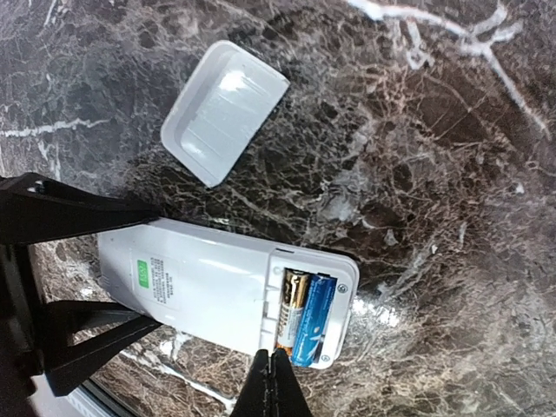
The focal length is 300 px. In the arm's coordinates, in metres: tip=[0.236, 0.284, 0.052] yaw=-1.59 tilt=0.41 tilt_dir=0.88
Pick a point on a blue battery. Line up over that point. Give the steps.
Blue battery: at (323, 286)
Going straight down, the gripper lands at: (292, 318)
Offset right in the picture: about 0.013 m
Offset up in the picture: about 0.017 m
Picture right, in the arm's axes = (cos(yaw), sin(yaw)) = (cos(-1.59), sin(-1.59)) = (-0.019, -1.000)
Picture up, in the arm's axes = (-sin(yaw), cos(yaw)) = (1.000, -0.019)
Move = offset right * picture right + offset up * picture up = 0.013 * (-0.019, -1.000) + 0.017 * (1.000, -0.019) = (0.017, -0.013) m
New position = tip + move = (0.236, 0.284) + (0.017, -0.013) = (0.253, 0.271) m
Distance to move = sqrt(0.017^2 + (-0.013)^2) = 0.021 m
Lined up already (within 0.02 m)? 0.021 >= 0.02, so no
